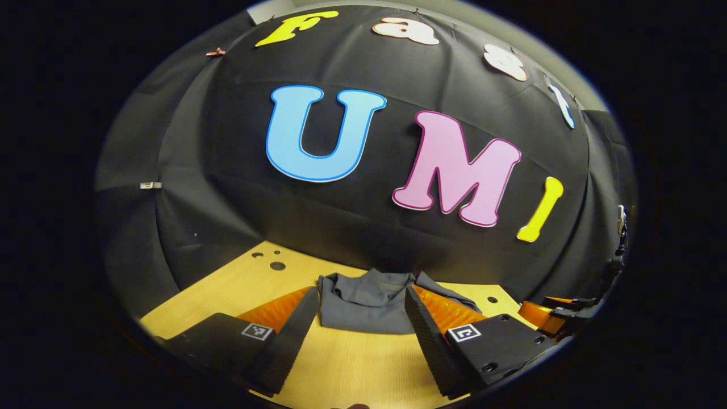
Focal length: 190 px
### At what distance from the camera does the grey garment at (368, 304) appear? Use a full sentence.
The camera sees the grey garment at (368, 304) at a depth of 16.0 in.

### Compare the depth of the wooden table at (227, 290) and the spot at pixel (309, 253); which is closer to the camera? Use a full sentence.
Of the two, the wooden table at (227, 290) and the spot at pixel (309, 253), the one nearest the camera is the wooden table at (227, 290).

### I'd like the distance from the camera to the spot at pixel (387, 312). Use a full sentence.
The camera sees the spot at pixel (387, 312) at a depth of 14.9 in.

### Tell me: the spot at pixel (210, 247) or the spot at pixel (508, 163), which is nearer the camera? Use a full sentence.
Of the spot at pixel (210, 247) and the spot at pixel (508, 163), the shallower in depth is the spot at pixel (508, 163).

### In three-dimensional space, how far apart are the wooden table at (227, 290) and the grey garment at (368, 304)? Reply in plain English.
Straight-line distance, the wooden table at (227, 290) to the grey garment at (368, 304): 15.3 in.

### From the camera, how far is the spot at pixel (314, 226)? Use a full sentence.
Judging by eye, the spot at pixel (314, 226) is 22.1 in from the camera.

